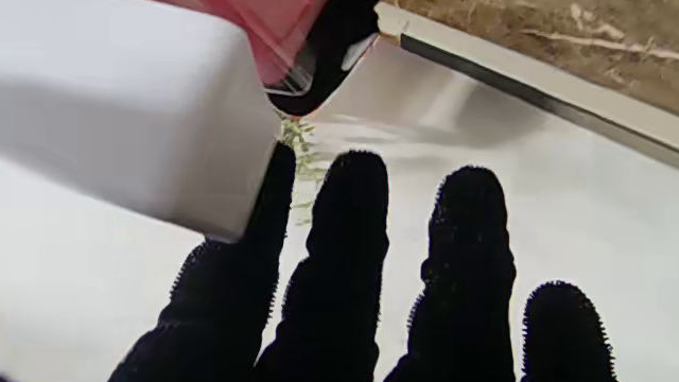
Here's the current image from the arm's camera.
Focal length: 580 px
**Question:** Along the viewing direction, how far away is the surface at column 666, row 322 (centimetres)? Round it.
**Answer:** 53 centimetres.

**Question:** Say which is more distant from the camera: the surface at column 434, row 61 or the surface at column 657, row 100.
**Answer:** The surface at column 434, row 61.

**Question:** How far into the scene is the surface at column 116, row 318, counting from the camera (centimetres)? Round it.
**Answer:** 64 centimetres.

**Question:** what depth is the surface at column 510, row 12 at
Report lengths in centimetres. Round it.
**Answer:** 51 centimetres.

**Question:** What's the camera depth reading for the surface at column 631, row 40 (centimetres)? Round it.
**Answer:** 45 centimetres.

